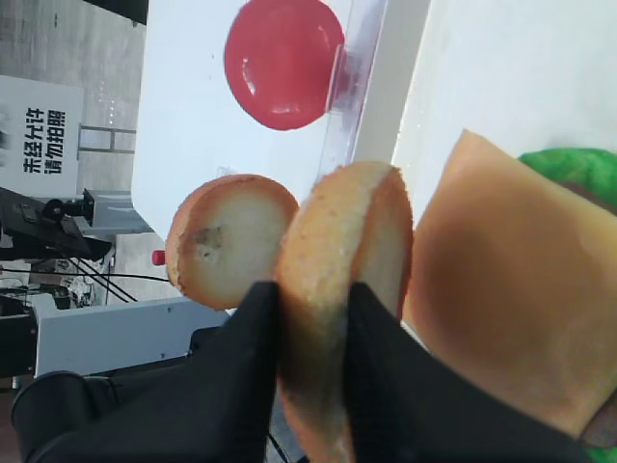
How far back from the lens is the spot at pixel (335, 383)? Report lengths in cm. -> 10.9 centimetres
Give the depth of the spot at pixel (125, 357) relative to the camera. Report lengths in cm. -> 90.3 centimetres
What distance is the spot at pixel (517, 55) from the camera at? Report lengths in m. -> 0.220 metres
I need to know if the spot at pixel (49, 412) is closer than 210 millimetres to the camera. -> no
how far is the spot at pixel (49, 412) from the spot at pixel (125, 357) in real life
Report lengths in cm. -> 56.0 centimetres
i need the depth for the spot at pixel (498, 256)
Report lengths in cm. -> 16.6 centimetres
